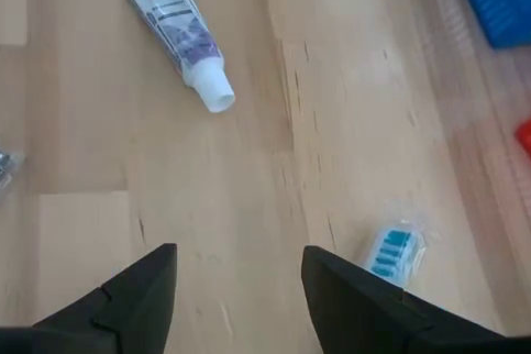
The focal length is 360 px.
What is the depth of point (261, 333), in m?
0.171
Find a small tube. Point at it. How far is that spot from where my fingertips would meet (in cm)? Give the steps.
Where the fingertips would meet: at (248, 258), depth ≈ 10.9 cm
Small tube: at (176, 41), depth ≈ 18.0 cm
Forward = object depth - fingertip depth = 18.0 - 10.9 = 7.1 cm
Right of the fingertips ≈ -3.0 cm
Down from the fingertips ≈ -9.8 cm
Distance = √(forward² + right² + down²) = √(7.1² + (-3.0)² + (-9.8)²) = 12.5 cm
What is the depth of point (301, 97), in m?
0.212
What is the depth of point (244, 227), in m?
0.183
